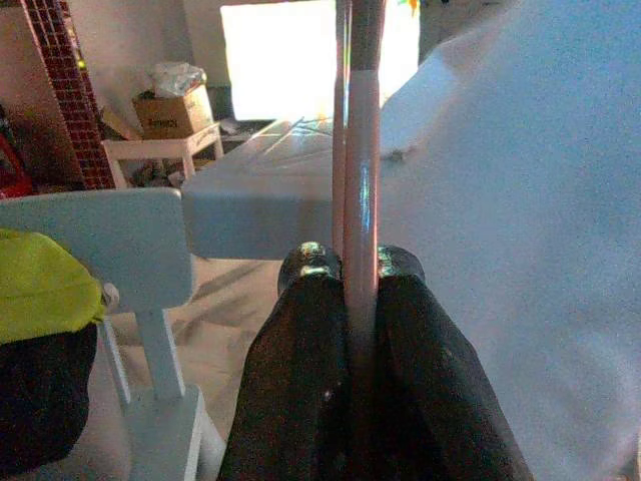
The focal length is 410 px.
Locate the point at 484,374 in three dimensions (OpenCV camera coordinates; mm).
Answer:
(24, 20, 62)

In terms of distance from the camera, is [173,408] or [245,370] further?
[173,408]

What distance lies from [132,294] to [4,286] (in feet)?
0.806

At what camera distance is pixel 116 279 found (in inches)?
22.30

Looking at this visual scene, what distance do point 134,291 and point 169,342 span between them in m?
0.115

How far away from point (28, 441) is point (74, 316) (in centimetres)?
10.6

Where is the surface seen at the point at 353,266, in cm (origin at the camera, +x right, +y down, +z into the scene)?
(0.5, 0.5, 7.2)

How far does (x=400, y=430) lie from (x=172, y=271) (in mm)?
557

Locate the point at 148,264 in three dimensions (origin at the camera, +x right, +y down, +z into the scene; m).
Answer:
(-0.245, 0.033, 0.564)

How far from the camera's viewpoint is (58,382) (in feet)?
1.191

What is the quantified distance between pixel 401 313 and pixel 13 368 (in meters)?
0.376

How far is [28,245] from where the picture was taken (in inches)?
14.97

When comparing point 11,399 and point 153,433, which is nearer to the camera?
point 11,399

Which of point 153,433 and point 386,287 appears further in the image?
point 153,433

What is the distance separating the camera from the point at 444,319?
0.217ft

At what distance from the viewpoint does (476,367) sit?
0.201 feet

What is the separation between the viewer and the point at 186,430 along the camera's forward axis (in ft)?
1.992

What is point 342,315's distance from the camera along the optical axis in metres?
0.068

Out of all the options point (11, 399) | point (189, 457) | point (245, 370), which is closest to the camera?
point (245, 370)

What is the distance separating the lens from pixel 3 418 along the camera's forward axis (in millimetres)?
314

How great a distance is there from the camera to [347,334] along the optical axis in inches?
2.72

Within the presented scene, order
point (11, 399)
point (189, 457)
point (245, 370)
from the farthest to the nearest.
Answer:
1. point (189, 457)
2. point (11, 399)
3. point (245, 370)
